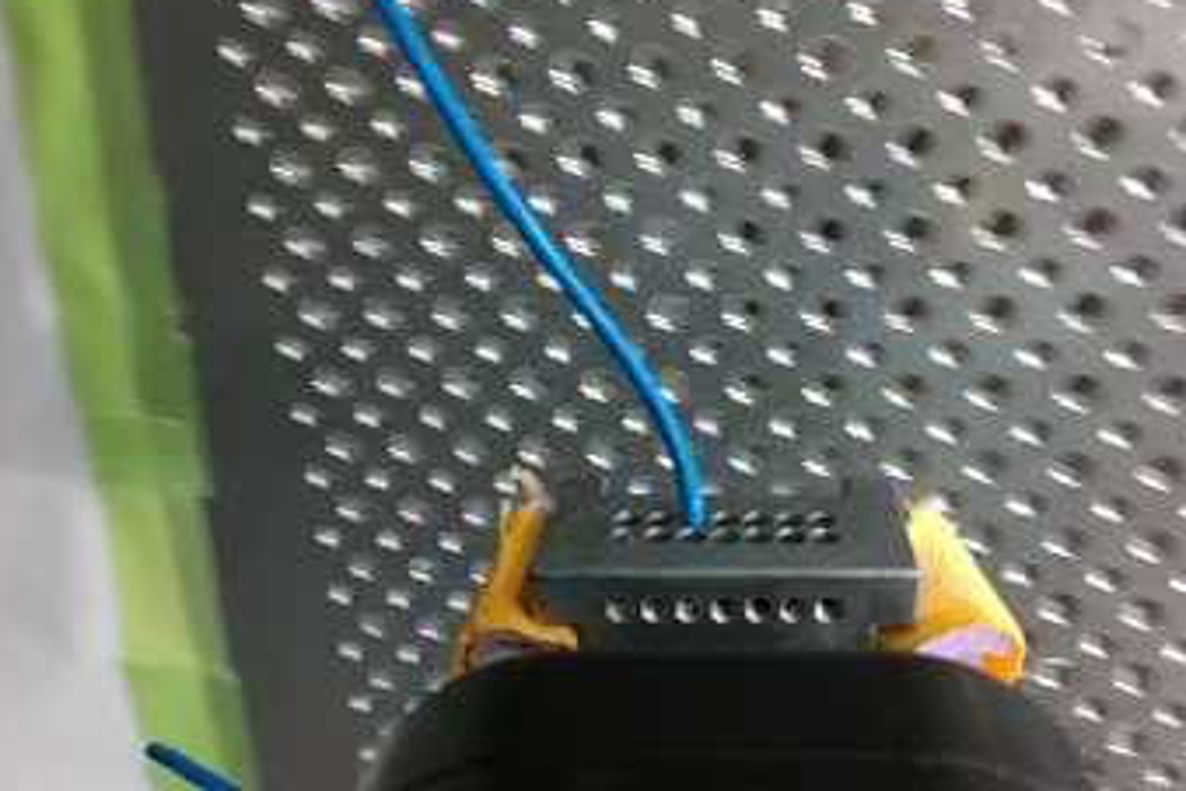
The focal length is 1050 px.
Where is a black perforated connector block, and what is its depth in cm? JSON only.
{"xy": [781, 579], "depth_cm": 10.9}
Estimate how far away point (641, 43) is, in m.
0.246
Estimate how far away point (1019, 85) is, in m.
0.231
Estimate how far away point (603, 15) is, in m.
0.246
